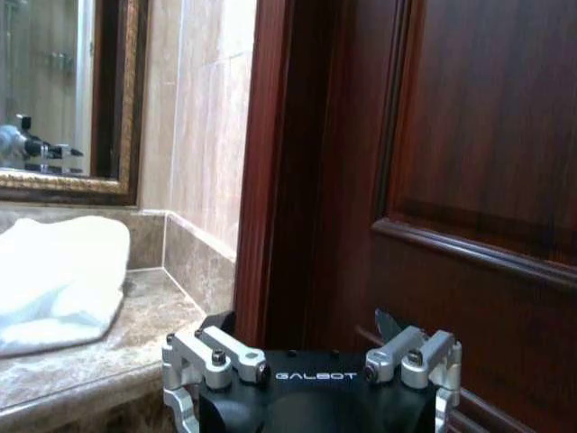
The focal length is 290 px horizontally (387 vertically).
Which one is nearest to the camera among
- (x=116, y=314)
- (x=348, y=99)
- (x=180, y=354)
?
(x=180, y=354)

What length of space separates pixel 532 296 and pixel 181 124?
733mm

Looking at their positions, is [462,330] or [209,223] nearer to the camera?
[462,330]

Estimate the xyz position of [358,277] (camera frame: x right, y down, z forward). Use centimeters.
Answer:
(10.3, 6.9, 46.5)

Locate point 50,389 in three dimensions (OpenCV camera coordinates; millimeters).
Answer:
(-326, 172, 392)

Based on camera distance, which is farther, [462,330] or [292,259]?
[292,259]

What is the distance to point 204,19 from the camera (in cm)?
68.2

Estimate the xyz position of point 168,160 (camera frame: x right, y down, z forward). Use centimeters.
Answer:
(-33.6, -11.9, 78.9)

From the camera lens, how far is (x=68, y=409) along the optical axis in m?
0.397

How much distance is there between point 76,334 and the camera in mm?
472

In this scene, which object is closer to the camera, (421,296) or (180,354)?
(180,354)

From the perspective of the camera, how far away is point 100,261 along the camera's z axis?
59.4 centimetres

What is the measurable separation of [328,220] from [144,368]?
0.349 m

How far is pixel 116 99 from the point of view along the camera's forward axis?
70.1 cm

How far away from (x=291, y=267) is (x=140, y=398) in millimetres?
293

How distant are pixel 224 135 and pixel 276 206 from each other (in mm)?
185

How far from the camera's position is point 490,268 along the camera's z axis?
0.338m

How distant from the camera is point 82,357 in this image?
452 mm

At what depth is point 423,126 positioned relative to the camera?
40.1 cm

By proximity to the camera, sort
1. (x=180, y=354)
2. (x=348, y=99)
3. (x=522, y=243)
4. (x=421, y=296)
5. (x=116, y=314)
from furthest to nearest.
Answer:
(x=116, y=314)
(x=348, y=99)
(x=421, y=296)
(x=522, y=243)
(x=180, y=354)

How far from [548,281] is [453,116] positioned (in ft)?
0.568

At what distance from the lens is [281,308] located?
52.6 centimetres

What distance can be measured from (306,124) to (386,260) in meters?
0.217
